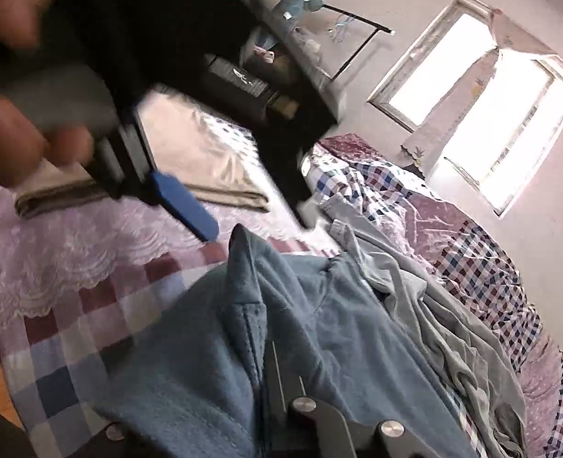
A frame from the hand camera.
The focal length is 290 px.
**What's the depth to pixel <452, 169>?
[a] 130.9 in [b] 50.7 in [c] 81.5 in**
b

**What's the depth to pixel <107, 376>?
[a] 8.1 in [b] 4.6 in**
b

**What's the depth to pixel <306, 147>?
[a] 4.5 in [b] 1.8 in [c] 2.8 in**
a

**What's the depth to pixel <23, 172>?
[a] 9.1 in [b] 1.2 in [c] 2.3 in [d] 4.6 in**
c

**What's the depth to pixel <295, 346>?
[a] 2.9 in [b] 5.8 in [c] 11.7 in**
b

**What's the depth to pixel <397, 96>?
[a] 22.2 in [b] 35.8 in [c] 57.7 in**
c

